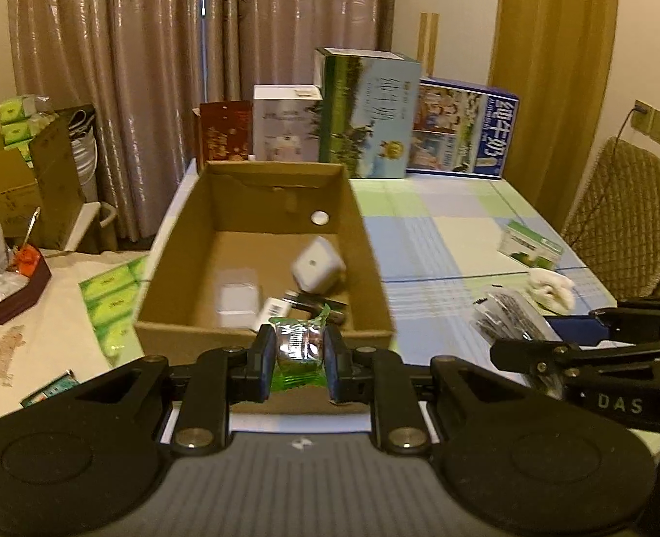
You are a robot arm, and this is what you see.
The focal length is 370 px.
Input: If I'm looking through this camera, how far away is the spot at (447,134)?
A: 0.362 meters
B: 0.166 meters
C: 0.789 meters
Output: C
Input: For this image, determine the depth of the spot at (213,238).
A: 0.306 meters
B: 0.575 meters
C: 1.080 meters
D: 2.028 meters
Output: B
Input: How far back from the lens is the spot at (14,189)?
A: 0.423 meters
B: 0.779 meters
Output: B
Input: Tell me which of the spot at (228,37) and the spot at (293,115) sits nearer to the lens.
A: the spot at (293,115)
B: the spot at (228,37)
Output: A
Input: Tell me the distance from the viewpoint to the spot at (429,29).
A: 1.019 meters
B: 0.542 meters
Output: A
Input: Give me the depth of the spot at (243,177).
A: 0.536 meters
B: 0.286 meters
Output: A
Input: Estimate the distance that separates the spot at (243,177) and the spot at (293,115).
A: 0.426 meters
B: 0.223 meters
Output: B
